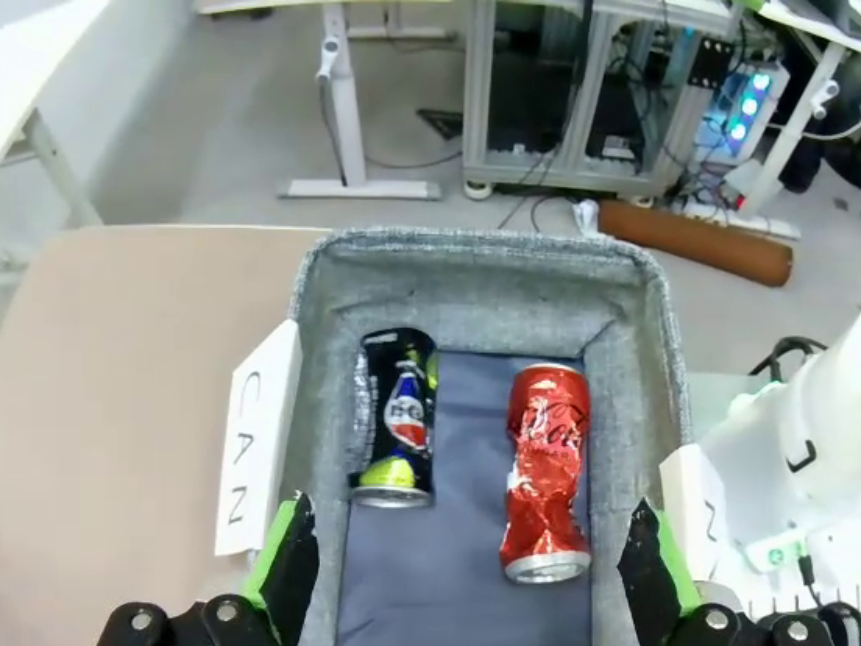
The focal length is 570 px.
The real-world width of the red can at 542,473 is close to 1.7 in.
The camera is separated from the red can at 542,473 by 13.0 in.
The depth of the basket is 14.0 in.
